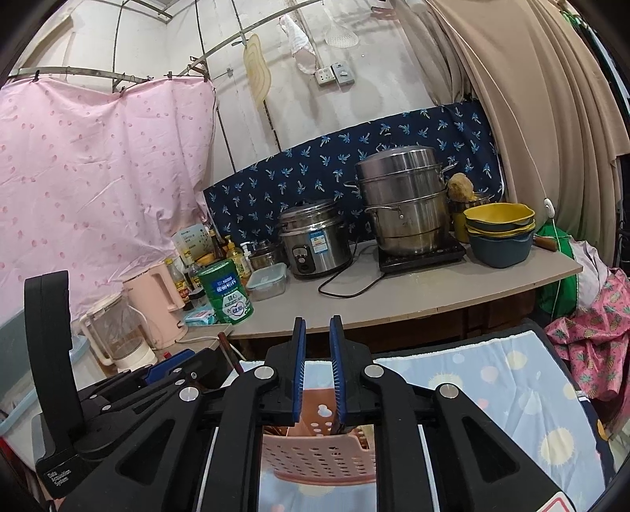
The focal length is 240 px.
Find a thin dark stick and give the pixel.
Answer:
[335,425]

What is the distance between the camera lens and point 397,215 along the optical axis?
26.25 inches

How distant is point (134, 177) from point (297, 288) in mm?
845

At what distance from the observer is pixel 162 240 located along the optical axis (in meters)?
0.94

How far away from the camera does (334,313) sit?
63.1cm

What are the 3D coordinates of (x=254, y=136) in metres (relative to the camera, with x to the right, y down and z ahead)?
(-0.326, -0.669, 1.126)

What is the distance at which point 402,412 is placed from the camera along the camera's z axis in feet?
0.19

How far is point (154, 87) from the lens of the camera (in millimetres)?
744

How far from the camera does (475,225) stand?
56.5 cm

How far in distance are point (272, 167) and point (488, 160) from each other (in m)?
0.96

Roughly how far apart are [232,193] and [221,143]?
33.0 cm

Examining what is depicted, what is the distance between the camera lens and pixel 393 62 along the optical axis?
33.27 inches

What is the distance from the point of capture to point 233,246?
41.37 inches

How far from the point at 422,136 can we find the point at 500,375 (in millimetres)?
941

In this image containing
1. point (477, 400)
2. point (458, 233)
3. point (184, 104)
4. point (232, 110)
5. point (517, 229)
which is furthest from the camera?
point (232, 110)

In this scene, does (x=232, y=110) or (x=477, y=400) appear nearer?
(x=477, y=400)

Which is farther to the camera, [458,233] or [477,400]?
[458,233]

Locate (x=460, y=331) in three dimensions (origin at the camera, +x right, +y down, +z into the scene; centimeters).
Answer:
(44.5, 20.7, 64.1)
